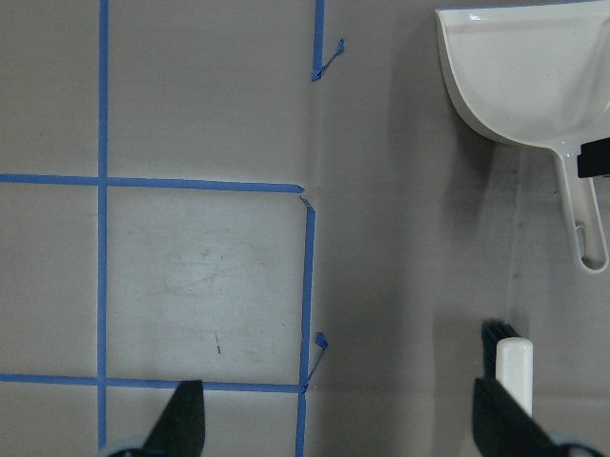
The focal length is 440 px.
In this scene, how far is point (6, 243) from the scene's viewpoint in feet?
1.679

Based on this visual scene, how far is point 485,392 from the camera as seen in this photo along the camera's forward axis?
13.5 centimetres

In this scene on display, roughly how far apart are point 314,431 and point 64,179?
0.417 meters

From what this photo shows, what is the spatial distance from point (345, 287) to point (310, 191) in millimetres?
119

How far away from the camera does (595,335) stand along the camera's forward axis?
0.526 meters

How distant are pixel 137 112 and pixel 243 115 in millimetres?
119

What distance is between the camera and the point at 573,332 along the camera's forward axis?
52.6 centimetres

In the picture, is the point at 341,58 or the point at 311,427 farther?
the point at 311,427

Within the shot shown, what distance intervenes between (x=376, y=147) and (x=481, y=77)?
5.59 inches

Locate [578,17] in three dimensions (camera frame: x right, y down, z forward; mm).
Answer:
(304, -240, 494)

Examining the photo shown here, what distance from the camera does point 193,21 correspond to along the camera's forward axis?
49.1 centimetres

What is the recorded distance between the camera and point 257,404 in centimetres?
53.1

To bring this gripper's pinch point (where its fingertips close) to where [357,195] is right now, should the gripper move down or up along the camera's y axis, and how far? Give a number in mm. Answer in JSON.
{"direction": "up", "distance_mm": 98}

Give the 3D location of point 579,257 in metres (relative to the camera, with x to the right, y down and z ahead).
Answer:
(0.268, 0.027, 0.433)

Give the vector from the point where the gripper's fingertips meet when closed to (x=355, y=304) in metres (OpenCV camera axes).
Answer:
(0.044, 0.030, 0.361)

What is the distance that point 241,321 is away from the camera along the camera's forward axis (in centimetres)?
52.2

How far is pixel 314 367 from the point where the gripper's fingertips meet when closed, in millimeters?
382

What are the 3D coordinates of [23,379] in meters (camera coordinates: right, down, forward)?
(-0.340, 0.178, 0.526)

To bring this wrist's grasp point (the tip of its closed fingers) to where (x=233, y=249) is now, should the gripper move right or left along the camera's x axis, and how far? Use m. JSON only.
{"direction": "left", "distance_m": 0.099}

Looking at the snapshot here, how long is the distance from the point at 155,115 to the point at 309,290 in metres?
0.266

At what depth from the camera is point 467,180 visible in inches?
20.07

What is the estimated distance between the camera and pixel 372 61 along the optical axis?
497 mm

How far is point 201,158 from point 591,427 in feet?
1.867
